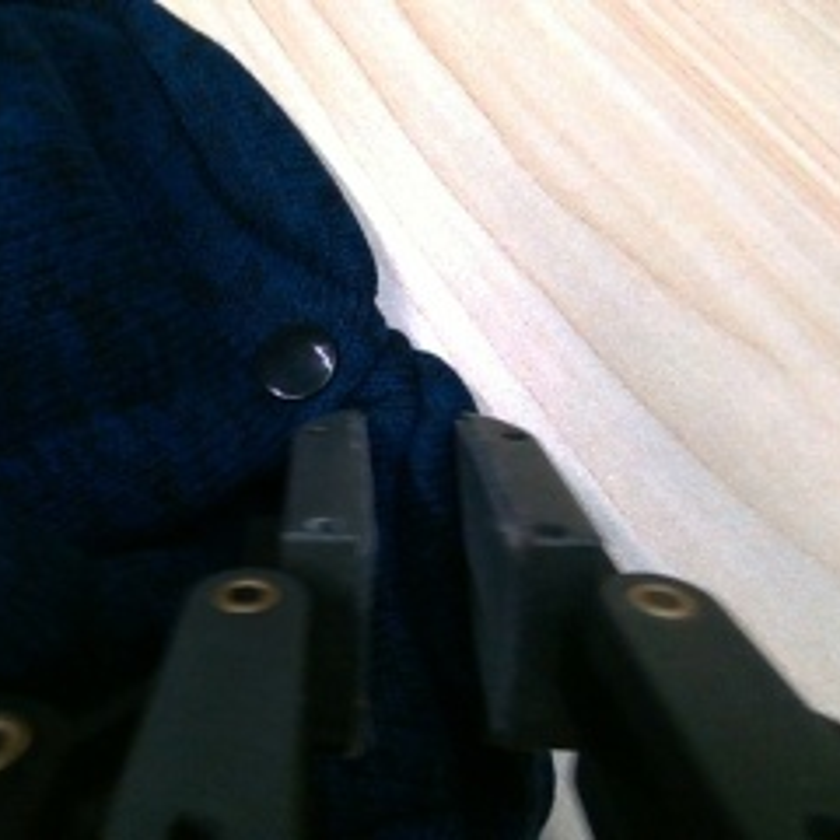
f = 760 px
Teleop here, how wide is the small dark button at (x=299, y=355) so I can set the jaws? Approximately 1.1 cm.
Let me know the depth of the small dark button at (x=299, y=355). Approximately 10.4 cm.
